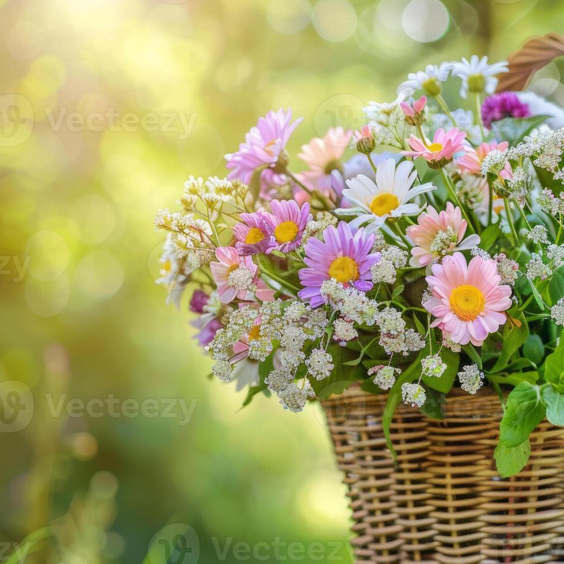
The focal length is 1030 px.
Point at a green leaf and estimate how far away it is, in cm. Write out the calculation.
Position in the image: (397, 397)
Endpoints: (393, 462), (419, 354)
Size in the image = √((419 - 393)² + (462 - 354)²) = 111 px
Real size ≈ 6.2 cm
Depth = focal length × real size / size in the image = 1030 × 6.2 / 111 = 57.5 cm
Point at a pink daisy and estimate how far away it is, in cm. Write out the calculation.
Position in the image: (467, 298)
Endpoints: (451, 255), (483, 341)
Size in the image = √((483 - 451)² + (341 - 255)²) = 92 px
Real size ≈ 4.9 cm
Depth = focal length × real size / size in the image = 1030 × 4.9 / 92 = 54.9 cm
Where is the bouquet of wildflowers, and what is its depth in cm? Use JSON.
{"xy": [478, 253], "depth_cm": 56.2}
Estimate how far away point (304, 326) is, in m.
0.56
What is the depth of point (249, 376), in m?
0.66
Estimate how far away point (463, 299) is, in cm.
55.3
